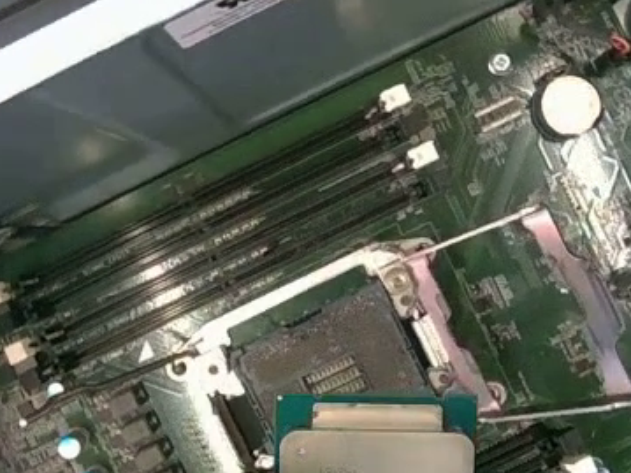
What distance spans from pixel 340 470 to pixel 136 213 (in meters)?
0.13

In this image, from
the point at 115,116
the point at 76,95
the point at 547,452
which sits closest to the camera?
the point at 76,95

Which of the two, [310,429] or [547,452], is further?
[547,452]

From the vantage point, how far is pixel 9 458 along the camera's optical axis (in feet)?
0.82

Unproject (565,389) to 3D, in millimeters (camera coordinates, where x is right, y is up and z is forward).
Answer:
(88, -54, 242)

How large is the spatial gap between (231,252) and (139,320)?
4.0 centimetres

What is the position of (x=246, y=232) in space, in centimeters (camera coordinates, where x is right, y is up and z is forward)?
(-2.4, 0.1, 24.4)

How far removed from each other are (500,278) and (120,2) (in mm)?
179

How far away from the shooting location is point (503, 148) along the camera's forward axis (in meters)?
0.24

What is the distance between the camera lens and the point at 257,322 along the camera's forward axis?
245 mm

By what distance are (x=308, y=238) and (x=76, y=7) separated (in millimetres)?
153

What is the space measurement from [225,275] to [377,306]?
0.05 metres

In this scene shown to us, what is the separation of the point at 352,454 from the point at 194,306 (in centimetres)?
10.9

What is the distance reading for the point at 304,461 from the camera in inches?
5.98

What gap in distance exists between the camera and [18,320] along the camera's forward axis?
0.24 m

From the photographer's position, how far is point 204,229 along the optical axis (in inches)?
9.64

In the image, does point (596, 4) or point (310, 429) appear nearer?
point (310, 429)

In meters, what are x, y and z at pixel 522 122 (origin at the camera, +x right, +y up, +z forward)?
(0.072, 0.040, 0.241)

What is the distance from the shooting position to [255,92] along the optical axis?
204 millimetres

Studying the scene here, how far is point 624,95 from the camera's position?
24.0 cm

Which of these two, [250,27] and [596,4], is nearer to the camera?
[250,27]

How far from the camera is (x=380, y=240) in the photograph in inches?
9.58

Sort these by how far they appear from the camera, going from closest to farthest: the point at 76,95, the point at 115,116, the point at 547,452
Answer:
the point at 76,95
the point at 115,116
the point at 547,452
